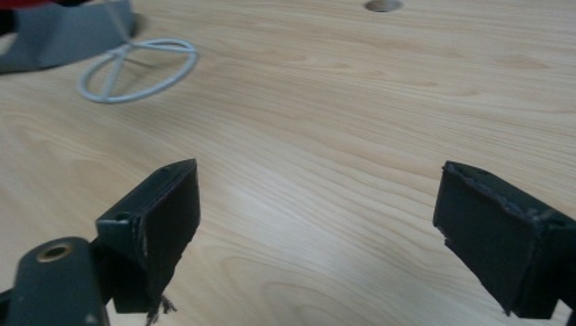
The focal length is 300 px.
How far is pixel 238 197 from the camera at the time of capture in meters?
0.203

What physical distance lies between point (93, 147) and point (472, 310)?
298mm

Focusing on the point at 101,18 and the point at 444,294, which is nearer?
the point at 444,294

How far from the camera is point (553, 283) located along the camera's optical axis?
0.064 metres

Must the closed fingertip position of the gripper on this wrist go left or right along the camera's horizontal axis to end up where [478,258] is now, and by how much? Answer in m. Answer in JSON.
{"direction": "right", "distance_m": 0.041}

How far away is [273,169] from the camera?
21.7 centimetres

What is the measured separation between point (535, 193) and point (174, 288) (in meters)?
0.221

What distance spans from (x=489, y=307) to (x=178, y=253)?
14.7cm

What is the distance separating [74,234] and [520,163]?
303mm

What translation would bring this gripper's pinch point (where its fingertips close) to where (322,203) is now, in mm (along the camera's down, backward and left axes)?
(20, -80, -14)

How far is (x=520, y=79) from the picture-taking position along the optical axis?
0.256 m

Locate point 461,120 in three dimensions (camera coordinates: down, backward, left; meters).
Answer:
(-0.033, -0.230, -0.136)

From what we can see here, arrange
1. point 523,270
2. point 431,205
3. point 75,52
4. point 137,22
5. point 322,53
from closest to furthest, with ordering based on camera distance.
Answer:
1. point 523,270
2. point 431,205
3. point 322,53
4. point 75,52
5. point 137,22

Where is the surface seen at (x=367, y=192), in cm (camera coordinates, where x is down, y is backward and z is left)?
(1.9, -19.4, -5.2)

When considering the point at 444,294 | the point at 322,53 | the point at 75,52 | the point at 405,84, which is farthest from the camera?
the point at 75,52

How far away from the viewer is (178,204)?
0.080 metres

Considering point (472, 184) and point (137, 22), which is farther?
point (137, 22)

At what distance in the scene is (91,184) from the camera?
229mm

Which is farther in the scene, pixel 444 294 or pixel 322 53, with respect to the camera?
pixel 322 53

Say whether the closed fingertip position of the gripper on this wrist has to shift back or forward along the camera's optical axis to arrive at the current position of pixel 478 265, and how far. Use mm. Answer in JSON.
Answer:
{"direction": "back", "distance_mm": 36}

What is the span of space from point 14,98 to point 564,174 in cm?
52.1

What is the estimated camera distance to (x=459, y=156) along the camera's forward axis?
0.205m

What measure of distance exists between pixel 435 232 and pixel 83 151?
282 millimetres

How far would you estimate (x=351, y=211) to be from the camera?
18.5 centimetres

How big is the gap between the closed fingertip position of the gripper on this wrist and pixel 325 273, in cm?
7.3

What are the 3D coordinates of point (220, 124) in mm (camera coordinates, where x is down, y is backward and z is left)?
(-34, -261, 59)

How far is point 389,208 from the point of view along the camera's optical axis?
0.603ft
